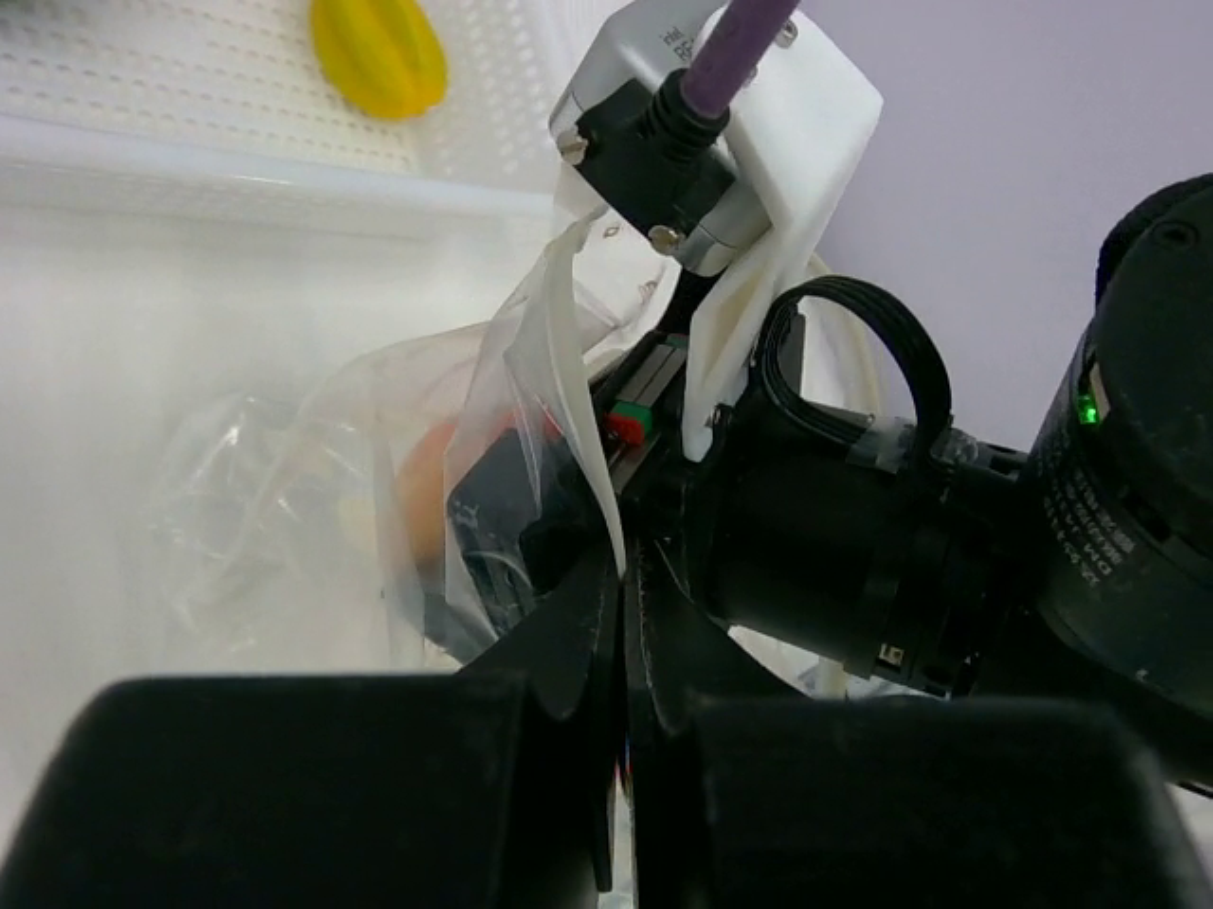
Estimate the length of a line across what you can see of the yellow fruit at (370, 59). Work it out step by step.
Physical span ≈ 6.6 cm
Opposite edges: (319, 59), (444, 59)
Span in the image = 444 - 319 = 125 px
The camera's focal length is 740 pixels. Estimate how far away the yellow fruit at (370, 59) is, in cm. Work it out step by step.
Depth = focal length * physical span / span in the image = 740 * 6.6 / 125 = 39.1 cm
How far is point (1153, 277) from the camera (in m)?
0.09
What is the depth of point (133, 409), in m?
0.31
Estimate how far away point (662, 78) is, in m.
0.11
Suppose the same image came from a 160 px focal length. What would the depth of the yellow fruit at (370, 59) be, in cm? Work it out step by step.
Depth = focal length * physical span / span in the image = 160 * 6.6 / 125 = 8.4 cm
